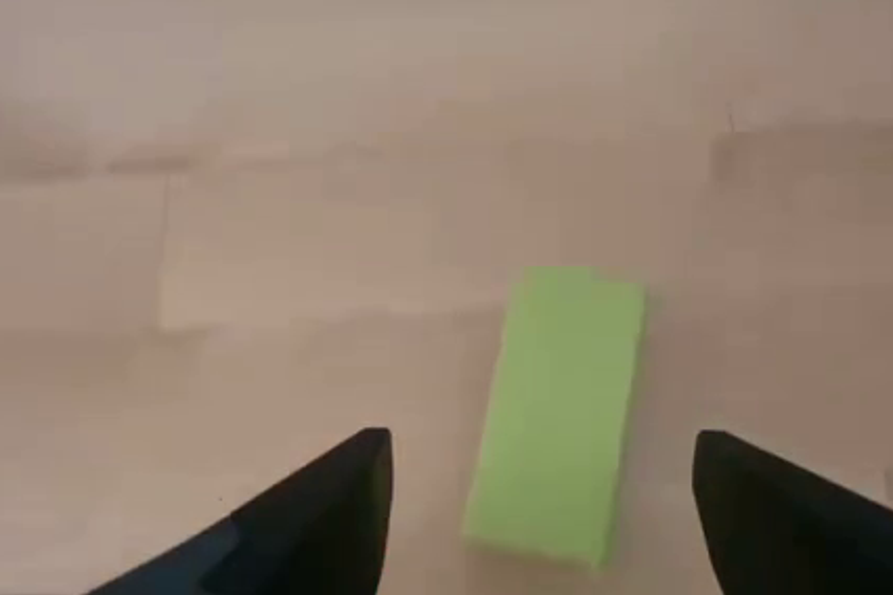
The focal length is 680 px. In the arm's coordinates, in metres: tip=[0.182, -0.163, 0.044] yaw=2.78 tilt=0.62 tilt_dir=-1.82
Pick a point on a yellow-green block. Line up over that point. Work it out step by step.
Yellow-green block: at (554, 436)
Where the gripper would land: (550, 462)
Offset right in the picture: about 0.001 m
Offset up in the picture: about 0.006 m
Picture right, in the arm's axes = (cos(yaw), sin(yaw)) = (cos(2.78), sin(2.78)) = (-0.935, 0.354)
Picture up, in the arm's axes = (-sin(yaw), cos(yaw)) = (-0.354, -0.935)
Move = offset right * picture right + offset up * picture up = 0.001 * (-0.935, 0.354) + 0.006 * (-0.354, -0.935) = (-0.003, -0.005) m
Target = tip + move = (0.182, -0.163) + (-0.003, -0.005) = (0.179, -0.168) m
Distance to move = sqrt((-0.003)^2 + (-0.005)^2) = 0.006 m
Lined up to begin with (within 0.02 m)? 0.006 < 0.02, so yes
